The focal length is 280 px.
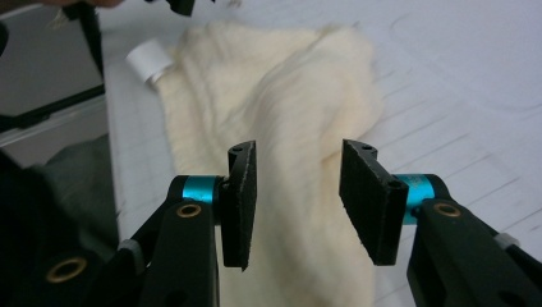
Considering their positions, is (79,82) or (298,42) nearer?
(298,42)

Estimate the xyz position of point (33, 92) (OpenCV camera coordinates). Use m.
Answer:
(-1.222, -0.311, 1.423)

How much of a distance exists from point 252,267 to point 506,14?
0.315 m

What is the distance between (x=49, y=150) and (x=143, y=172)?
130.2 centimetres

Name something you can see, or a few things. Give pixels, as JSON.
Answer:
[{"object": "cloth", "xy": [275, 83]}]

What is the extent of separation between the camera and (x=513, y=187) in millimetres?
164

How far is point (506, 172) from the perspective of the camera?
17.0 centimetres

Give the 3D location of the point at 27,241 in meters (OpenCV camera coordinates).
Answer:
(-0.214, 0.078, 0.243)

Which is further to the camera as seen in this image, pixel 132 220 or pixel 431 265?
pixel 132 220

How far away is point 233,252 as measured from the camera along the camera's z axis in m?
0.076

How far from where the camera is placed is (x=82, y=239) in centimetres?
27.8

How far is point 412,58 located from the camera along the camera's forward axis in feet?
0.790

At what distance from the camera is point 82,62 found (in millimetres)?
1528

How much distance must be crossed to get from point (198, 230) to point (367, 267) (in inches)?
4.77

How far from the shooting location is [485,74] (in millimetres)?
218

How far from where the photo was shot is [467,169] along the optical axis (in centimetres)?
17.5

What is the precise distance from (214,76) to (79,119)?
1317 millimetres
